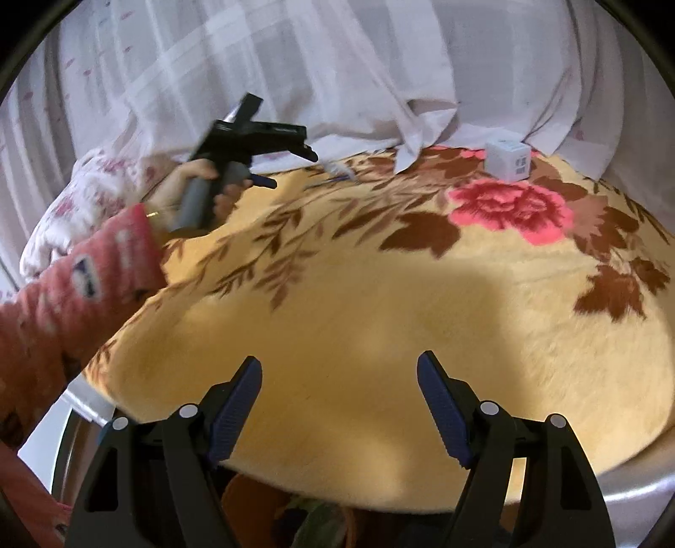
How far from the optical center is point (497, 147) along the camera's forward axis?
12.31 inches

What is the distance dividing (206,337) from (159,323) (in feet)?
0.380

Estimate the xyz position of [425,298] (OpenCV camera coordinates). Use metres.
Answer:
(0.079, 0.005, 0.231)

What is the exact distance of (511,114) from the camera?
0.366 meters

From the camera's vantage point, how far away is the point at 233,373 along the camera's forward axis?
0.677 ft

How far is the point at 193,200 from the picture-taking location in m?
0.228

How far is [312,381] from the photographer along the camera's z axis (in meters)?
0.184

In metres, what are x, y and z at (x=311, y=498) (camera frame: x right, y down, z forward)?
(-0.021, 0.149, 0.143)

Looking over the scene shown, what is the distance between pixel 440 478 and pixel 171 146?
0.761 metres

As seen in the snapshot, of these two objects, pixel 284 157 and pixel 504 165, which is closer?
pixel 504 165

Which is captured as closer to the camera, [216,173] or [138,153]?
[216,173]

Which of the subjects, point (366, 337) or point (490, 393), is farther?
point (366, 337)

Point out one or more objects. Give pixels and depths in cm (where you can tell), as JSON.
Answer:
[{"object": "orange bin", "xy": [249, 506]}, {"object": "folded floral quilt", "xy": [76, 198]}, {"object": "wrapper", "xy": [338, 171], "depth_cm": 45.8}, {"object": "small white box", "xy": [506, 160], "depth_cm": 31.1}, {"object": "pink sleeve", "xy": [85, 274]}]

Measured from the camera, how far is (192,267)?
404 mm

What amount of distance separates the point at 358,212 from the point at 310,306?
0.614ft

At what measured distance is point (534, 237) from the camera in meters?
0.252

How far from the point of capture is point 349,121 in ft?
1.597

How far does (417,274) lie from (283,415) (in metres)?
0.189
